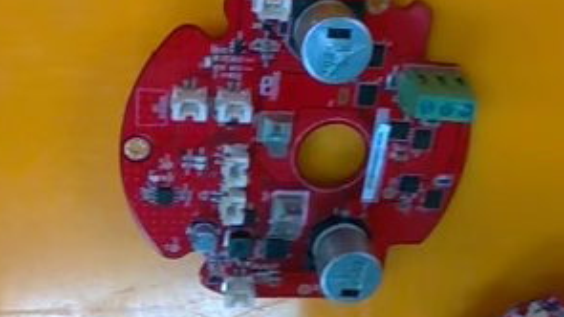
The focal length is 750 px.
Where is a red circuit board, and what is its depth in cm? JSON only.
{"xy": [178, 178], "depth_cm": 19.6}
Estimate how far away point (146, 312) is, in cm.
22.7
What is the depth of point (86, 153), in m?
0.207
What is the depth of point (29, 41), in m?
0.195
